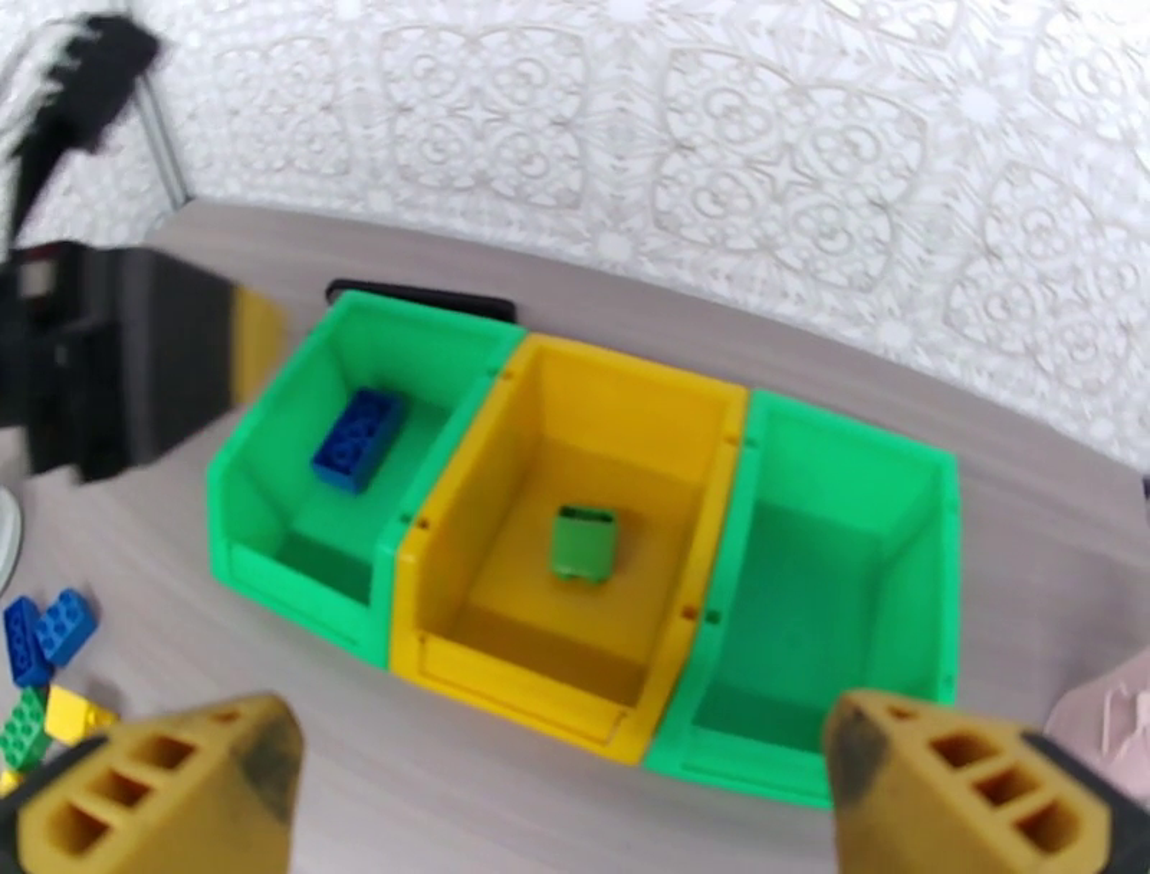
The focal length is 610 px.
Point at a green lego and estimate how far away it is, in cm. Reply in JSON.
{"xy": [587, 544], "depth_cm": 29.6}
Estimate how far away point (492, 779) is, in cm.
25.1
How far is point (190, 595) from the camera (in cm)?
30.2
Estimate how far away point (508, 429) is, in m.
0.298
